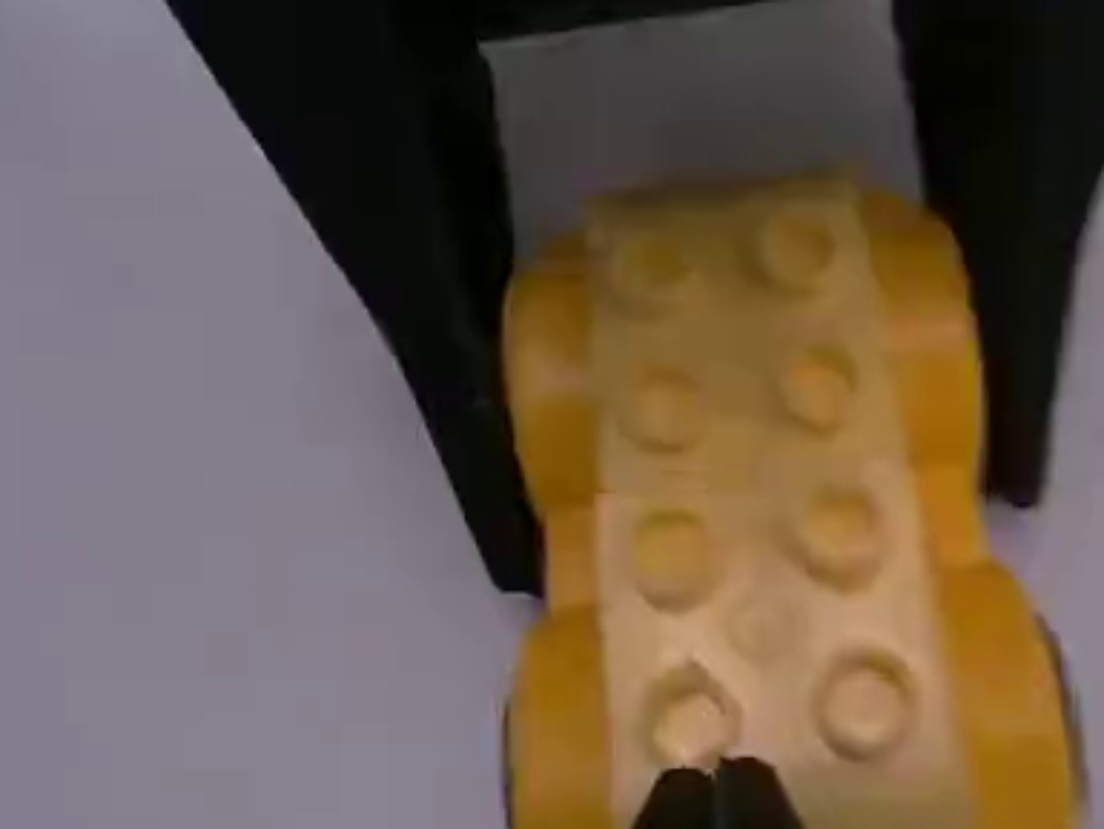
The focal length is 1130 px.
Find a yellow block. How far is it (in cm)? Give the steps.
Position in the image: (744, 374)
Edges: (547, 583), (1009, 579)
Apparent size = sqrt((1009 - 547)^2 + (583 - 579)^2) = 462 px
Physical size: about 4.9 cm
Distance from the camera = focal length * physical size / apparent size = 1130 * 4.9 / 462 = 12.0 cm
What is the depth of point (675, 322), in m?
0.124
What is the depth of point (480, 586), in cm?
15.5
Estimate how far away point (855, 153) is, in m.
0.183
